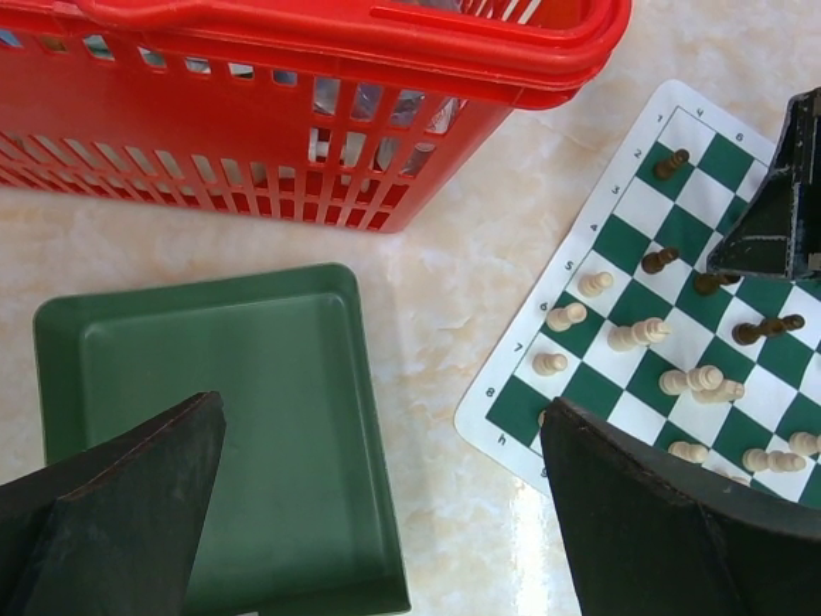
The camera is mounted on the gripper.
Measured left/right from the fingertips, the green tray at <300, 544> sits 1.9 in to the left.
For the fingertips to be even with the green tray at <300, 544>, the arm must advance 1.8 in.
Right now, the board at <633, 215> is 13.7 in from the gripper tips.
